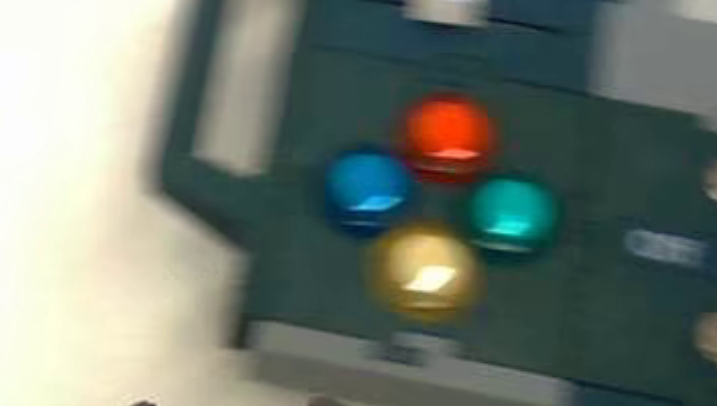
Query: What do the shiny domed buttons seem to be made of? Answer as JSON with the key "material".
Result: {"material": "plastic"}
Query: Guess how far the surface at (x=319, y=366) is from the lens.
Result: around 29.3 centimeters
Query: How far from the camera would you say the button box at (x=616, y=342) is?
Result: around 30.5 centimeters
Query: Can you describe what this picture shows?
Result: A blurry, tilted close-up shows a dark panel with a cluster of four glossy domed buttons in red, blue, green and yellow. Parts of the panel have grey pieces along the edges, and there is a small pale label toward the right. A bright, pale area fills the left side.
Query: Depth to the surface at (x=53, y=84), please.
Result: around 38.1 centimeters
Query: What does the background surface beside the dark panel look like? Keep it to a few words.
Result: A bright, pale, plain surface
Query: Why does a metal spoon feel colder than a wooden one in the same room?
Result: Metal conducts heat away from your hand faster than wood does.
